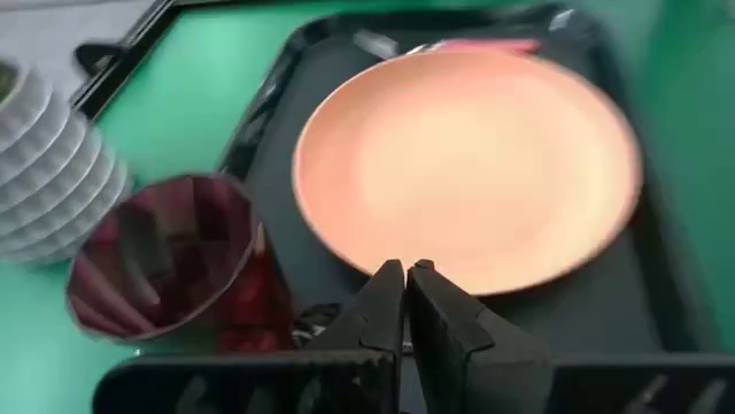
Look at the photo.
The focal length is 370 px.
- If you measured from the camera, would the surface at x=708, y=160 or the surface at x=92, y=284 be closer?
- The surface at x=92, y=284
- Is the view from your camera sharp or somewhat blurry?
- Somewhat blurry.
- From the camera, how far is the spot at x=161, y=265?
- 21.7 cm
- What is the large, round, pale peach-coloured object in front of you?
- It is a plate.
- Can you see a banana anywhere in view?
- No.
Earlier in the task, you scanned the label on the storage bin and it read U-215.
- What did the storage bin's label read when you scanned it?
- U-215.
